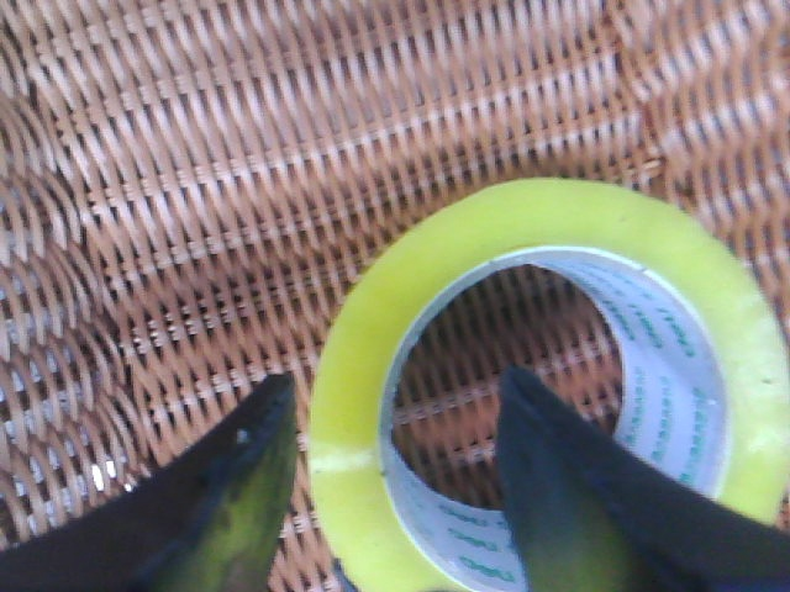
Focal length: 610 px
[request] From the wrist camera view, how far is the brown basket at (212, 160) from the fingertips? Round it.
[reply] about 11 centimetres
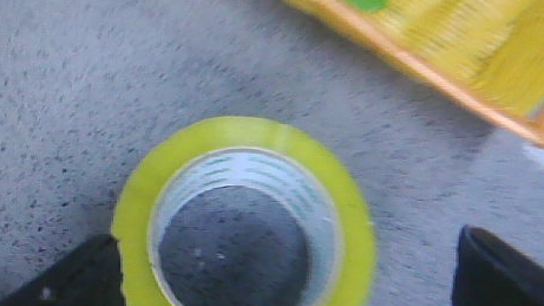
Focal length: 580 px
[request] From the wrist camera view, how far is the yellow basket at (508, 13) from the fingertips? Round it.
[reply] about 32 centimetres
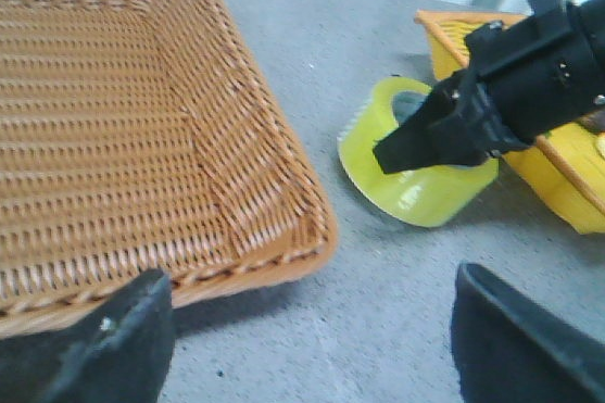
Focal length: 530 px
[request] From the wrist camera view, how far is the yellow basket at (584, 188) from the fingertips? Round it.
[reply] about 35 centimetres
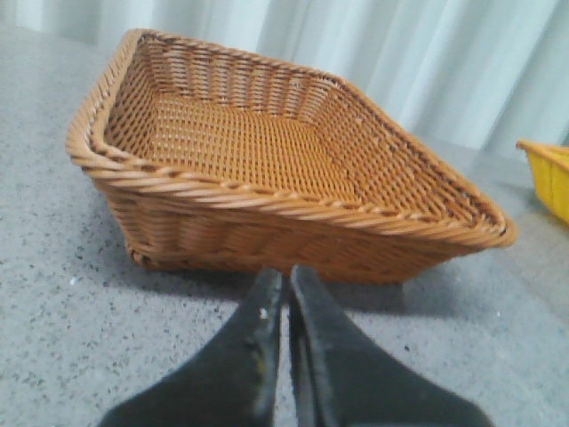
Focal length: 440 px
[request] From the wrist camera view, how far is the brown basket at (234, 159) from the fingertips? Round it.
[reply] about 25 centimetres
